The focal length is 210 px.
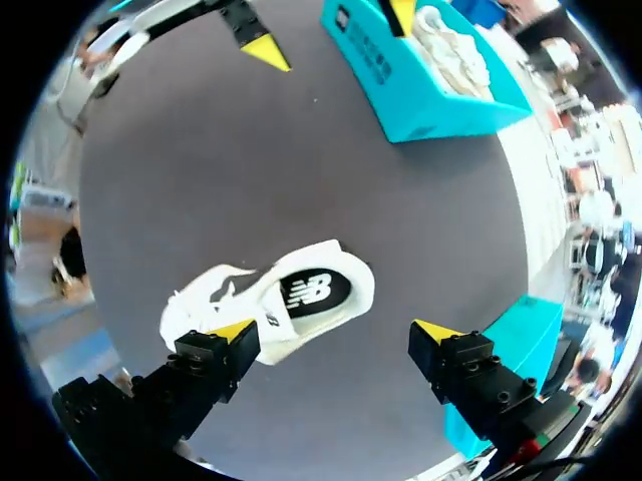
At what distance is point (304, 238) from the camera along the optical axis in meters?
0.277

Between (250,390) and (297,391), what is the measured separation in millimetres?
80

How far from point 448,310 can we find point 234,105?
0.498 metres

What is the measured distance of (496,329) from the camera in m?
0.334

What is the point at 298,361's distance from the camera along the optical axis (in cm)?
28.2

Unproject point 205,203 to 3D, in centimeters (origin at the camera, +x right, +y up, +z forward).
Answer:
(-18.1, 5.9, 25.0)

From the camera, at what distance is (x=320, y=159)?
0.277 m

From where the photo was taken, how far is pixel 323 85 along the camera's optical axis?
10.69 inches

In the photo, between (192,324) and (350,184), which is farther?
(350,184)

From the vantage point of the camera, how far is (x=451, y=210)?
0.319m

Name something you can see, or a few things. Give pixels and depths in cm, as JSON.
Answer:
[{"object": "shoe", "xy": [269, 302], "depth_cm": 18.0}]

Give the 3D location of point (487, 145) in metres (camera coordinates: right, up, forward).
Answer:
(0.335, 0.222, 0.337)

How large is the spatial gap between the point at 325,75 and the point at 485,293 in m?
0.507

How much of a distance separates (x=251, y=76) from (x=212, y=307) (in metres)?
0.356

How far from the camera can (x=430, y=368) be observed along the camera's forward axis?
0.075 m

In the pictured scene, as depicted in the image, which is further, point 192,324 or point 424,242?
point 424,242

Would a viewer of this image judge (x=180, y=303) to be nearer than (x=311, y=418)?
Yes

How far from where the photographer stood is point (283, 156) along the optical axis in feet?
0.878
